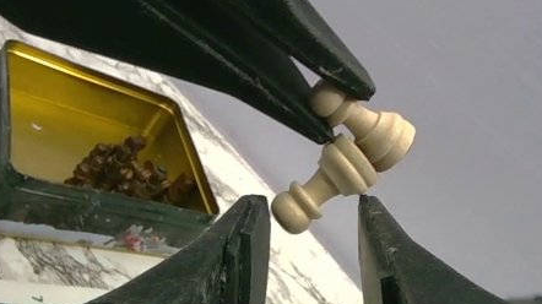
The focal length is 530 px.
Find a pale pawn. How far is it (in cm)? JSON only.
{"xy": [343, 178], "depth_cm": 13.3}
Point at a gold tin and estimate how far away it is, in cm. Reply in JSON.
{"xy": [54, 107], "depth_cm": 48.9}
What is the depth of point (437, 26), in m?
0.581
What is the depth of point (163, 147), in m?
0.535
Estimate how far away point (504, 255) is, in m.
0.569
